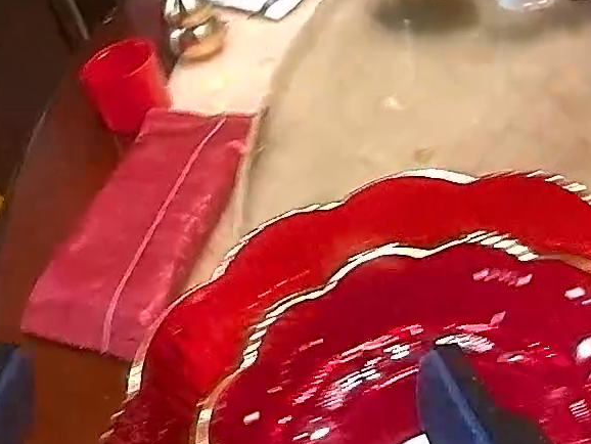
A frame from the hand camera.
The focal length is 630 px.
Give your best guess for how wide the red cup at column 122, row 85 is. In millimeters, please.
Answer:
53
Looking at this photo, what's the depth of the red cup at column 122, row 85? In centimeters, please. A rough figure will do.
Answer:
41
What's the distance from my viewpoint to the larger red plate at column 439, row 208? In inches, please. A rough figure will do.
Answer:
9
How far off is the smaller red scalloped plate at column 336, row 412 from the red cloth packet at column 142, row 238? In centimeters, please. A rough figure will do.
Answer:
16
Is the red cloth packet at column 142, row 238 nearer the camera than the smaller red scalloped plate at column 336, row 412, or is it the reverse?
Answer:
smaller red scalloped plate
